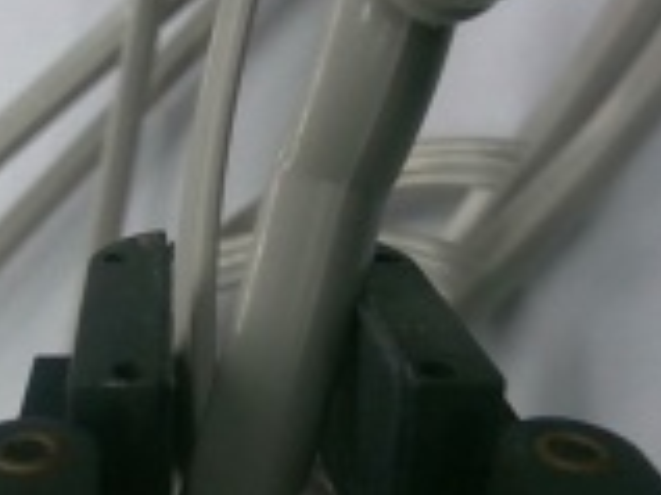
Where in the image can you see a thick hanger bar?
(297, 351)

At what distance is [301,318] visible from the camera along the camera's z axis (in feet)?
0.300

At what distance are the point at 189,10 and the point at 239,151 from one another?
4.4cm

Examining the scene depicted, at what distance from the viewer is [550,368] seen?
168 mm

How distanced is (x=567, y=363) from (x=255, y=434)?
9.0cm

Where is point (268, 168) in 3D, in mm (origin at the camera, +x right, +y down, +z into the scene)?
(-15, -18, 210)

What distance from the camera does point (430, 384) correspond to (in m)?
0.079

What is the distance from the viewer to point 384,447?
0.082 meters

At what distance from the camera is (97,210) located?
21.9 centimetres

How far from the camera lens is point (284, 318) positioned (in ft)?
0.299

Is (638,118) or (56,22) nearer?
(638,118)

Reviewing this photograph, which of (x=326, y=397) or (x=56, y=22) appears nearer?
(x=326, y=397)

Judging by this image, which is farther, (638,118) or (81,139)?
(81,139)

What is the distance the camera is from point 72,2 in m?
0.267

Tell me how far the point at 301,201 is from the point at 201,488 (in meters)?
0.030

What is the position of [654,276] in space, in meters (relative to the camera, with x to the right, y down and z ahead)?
(0.054, 0.005, 0.165)

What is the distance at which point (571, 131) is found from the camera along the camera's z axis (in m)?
0.177
